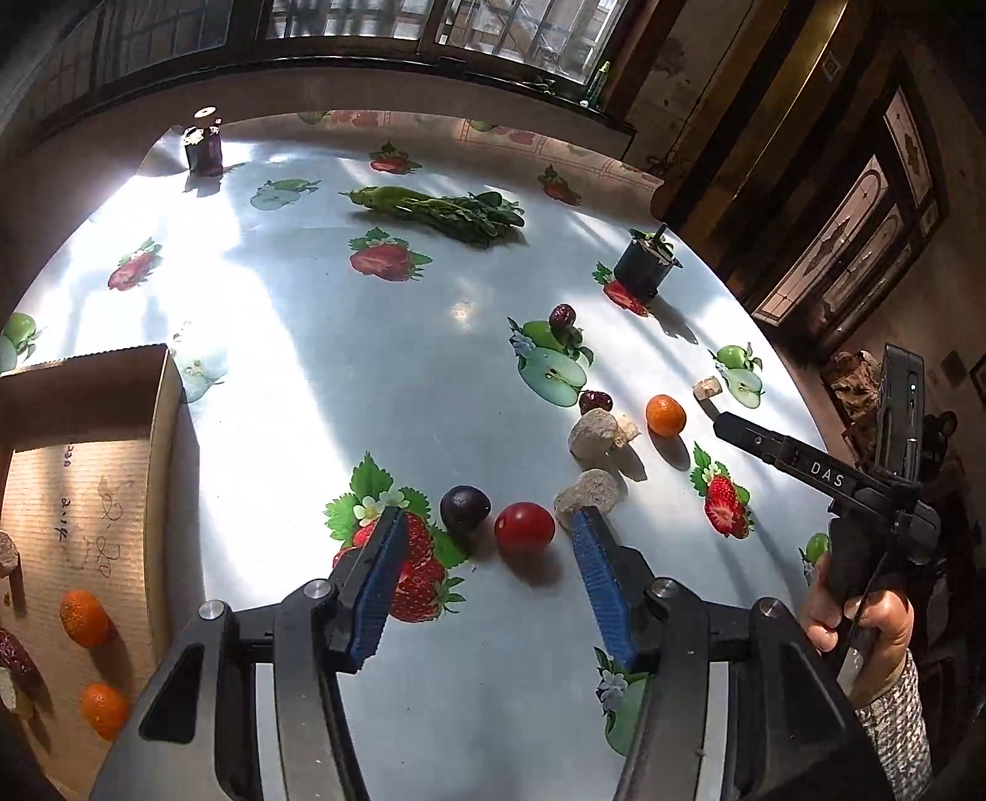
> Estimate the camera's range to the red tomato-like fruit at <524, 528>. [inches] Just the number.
7.4
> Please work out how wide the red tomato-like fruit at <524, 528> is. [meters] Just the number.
0.032
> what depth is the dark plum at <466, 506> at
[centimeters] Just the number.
19.0
